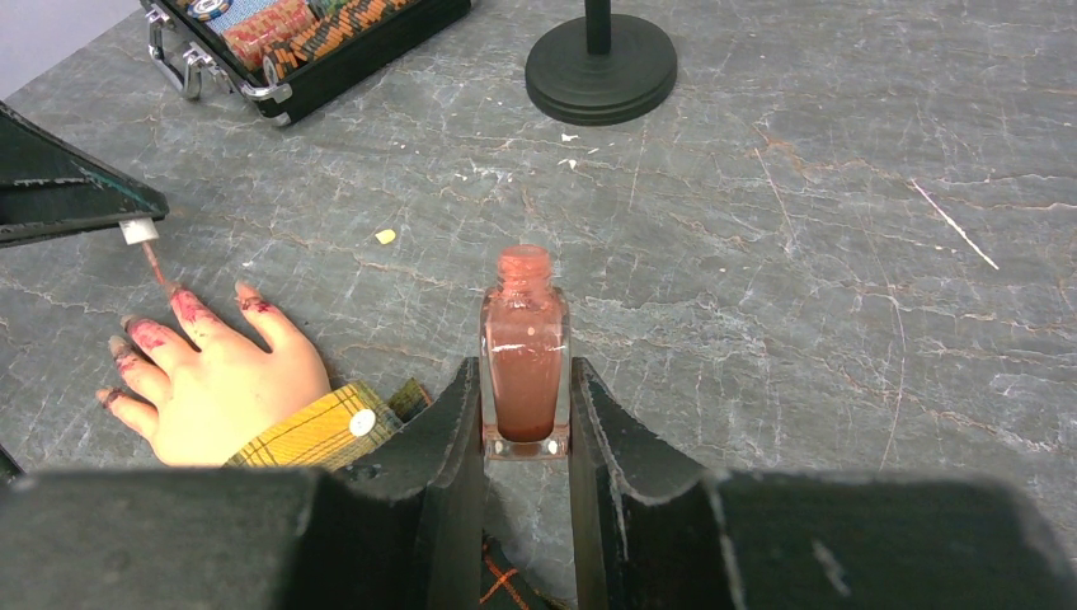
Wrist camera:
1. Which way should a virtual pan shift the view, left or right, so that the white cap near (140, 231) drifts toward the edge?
right
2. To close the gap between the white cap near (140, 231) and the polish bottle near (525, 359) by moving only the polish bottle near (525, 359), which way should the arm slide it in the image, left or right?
left
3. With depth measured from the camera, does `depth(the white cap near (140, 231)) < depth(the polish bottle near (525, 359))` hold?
no
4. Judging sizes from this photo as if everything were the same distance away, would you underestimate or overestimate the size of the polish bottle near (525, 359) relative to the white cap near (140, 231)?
overestimate
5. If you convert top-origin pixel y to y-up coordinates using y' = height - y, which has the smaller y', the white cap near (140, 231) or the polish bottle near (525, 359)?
the polish bottle
